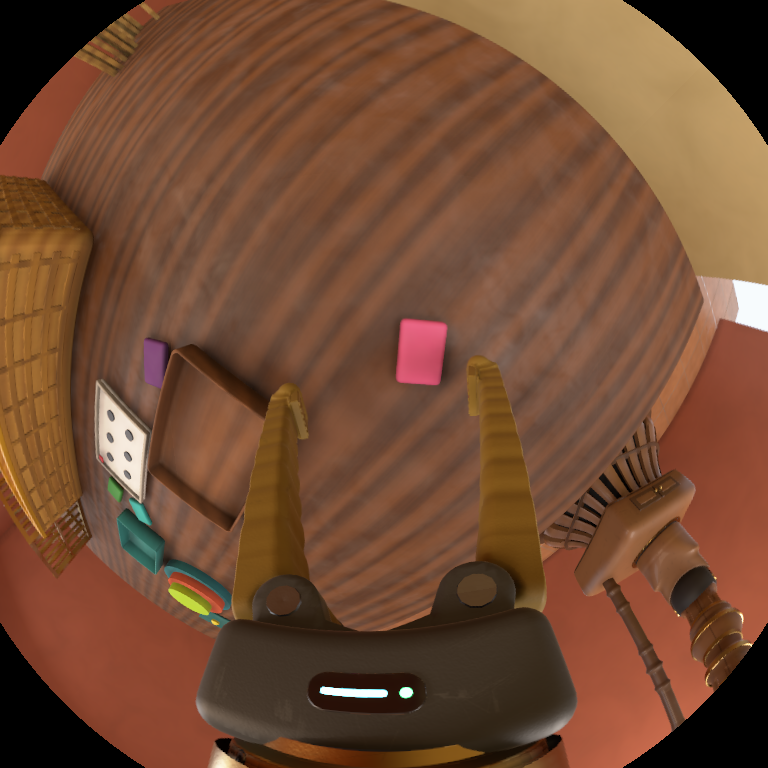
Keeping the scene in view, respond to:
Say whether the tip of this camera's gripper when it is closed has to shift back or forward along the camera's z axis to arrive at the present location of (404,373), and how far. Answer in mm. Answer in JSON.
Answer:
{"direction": "forward", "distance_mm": 22}

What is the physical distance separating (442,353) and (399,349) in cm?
4.1

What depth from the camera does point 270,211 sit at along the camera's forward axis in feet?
0.708

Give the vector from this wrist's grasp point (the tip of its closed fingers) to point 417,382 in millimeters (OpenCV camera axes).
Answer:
(31, -7, 26)

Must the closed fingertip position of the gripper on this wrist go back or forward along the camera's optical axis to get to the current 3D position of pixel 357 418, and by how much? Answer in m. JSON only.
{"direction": "forward", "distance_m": 0.050}

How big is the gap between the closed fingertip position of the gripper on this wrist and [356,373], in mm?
48

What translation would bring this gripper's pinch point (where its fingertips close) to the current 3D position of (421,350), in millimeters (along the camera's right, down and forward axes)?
(34, -37, 15)

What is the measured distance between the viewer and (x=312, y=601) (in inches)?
1.89

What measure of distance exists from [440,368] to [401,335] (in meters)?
0.049

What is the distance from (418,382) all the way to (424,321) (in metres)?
0.058

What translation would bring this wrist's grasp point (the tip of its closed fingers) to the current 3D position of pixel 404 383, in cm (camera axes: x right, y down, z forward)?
(2.0, -0.6, 3.8)

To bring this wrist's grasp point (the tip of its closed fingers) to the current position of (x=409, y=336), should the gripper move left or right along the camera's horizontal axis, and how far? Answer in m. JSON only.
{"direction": "right", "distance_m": 0.023}

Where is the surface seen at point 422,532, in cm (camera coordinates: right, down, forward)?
(5.4, 20.8, 34.1)

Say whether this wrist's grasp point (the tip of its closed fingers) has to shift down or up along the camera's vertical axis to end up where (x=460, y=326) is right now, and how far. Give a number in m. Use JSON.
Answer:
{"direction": "up", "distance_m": 0.061}

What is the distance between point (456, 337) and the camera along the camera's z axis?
257mm

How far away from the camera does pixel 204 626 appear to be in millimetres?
592

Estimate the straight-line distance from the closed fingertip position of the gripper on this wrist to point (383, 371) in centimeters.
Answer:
3.9

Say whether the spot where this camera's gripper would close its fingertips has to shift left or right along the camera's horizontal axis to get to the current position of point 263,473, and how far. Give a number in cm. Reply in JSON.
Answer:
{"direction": "left", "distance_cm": 5.5}

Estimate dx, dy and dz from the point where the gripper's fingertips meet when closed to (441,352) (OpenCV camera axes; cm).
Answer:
(5.3, -3.5, 1.6)

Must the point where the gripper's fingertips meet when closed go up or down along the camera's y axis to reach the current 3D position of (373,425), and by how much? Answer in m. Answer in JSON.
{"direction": "down", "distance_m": 0.038}
